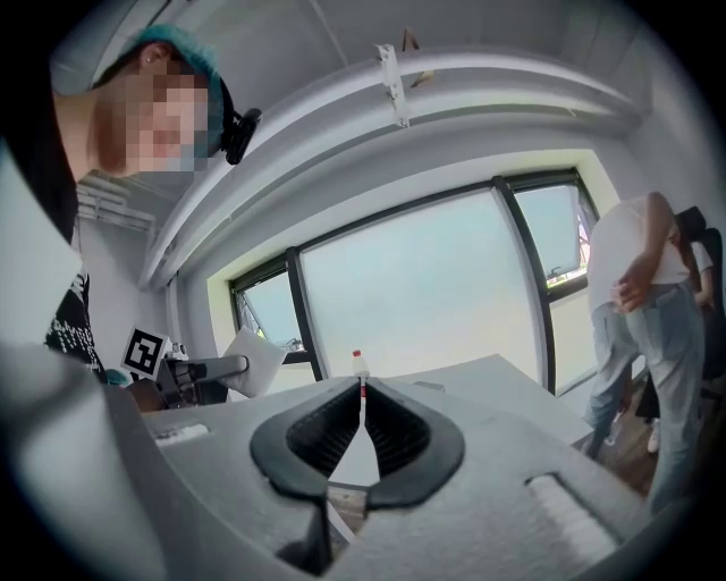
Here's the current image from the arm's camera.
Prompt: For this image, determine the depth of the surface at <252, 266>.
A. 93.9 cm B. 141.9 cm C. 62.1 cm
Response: B

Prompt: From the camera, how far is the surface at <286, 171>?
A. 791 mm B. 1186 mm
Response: A

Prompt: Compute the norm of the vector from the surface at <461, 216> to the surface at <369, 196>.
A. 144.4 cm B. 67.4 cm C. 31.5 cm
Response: B

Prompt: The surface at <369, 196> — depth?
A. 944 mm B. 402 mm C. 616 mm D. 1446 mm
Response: A

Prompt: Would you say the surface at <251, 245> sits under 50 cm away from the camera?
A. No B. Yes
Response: A

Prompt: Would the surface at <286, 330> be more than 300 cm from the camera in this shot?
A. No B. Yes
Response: A

